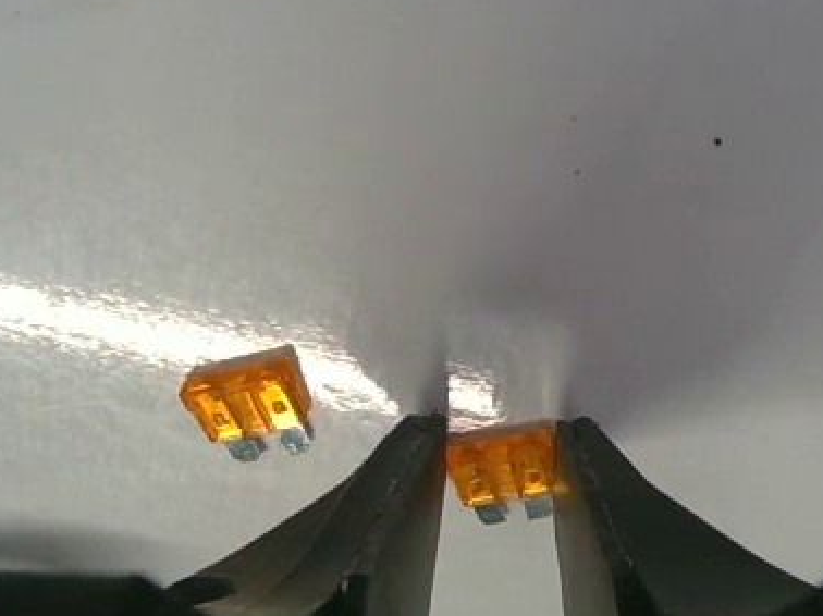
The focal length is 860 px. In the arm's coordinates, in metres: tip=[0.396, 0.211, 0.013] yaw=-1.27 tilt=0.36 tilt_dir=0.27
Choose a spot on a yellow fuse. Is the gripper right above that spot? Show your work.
Yellow fuse: pixel (249, 399)
Spot straight below the gripper: (481, 427)
Gap right in the picture ≈ -0.038 m
Gap up in the picture ≈ 0.009 m
Picture right, in the arm's axes = (cos(yaw), sin(yaw)) = (cos(-1.27), sin(-1.27)) = (0.296, -0.955)
Picture up, in the arm's axes = (-sin(yaw), cos(yaw)) = (0.955, 0.296)
Move = gap right × picture right + gap up × picture up = -0.038 × (0.296, -0.955) + 0.009 × (0.955, 0.296) = (-0.003, 0.039) m
Goal = tip + move = (0.396, 0.211) + (-0.003, 0.039) = (0.393, 0.250) m
Length of the move = √((-0.003)² + 0.039²) = 0.039 m
Lined up (within 0.02 m)? 0.039 ≥ 0.02, so no
